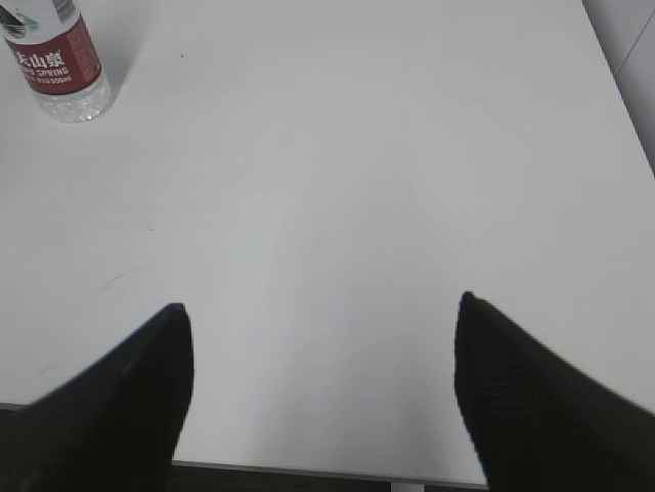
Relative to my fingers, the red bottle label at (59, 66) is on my left.
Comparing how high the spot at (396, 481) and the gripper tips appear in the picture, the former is lower.
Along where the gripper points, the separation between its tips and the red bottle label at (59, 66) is 0.327 m.
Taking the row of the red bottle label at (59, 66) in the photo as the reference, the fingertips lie below it.
